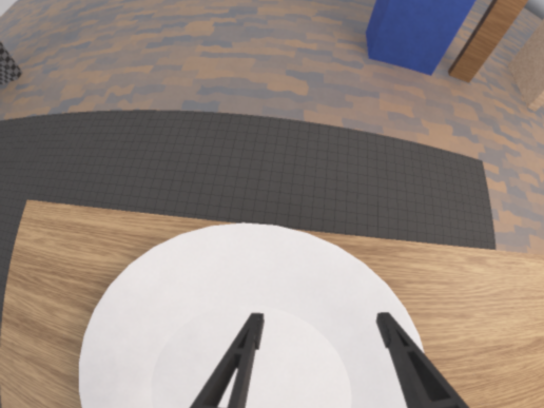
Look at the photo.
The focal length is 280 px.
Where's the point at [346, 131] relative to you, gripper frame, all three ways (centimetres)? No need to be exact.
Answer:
3cm right / 9cm up / 18cm forward.
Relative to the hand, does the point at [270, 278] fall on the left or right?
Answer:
Left.
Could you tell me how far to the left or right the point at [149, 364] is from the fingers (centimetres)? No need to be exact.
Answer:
12cm left.
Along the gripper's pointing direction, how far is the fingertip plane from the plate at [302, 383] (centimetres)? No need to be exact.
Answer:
About 4cm.
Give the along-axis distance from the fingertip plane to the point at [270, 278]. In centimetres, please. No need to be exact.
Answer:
About 8cm.
